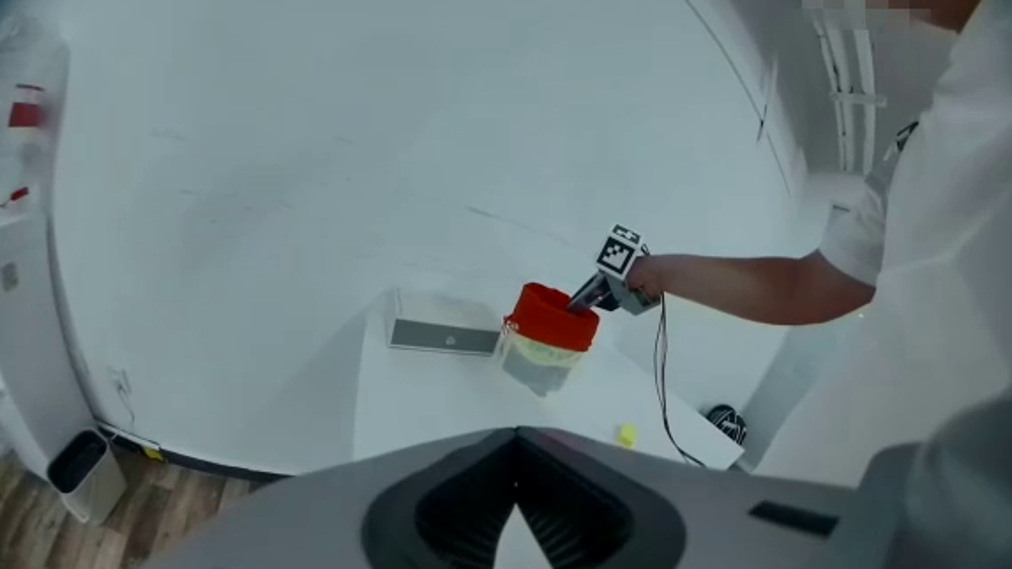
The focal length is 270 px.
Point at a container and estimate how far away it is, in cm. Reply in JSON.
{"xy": [543, 341], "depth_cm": 49.2}
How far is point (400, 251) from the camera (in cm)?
56.6
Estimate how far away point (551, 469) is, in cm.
8.2
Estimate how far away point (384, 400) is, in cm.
36.1
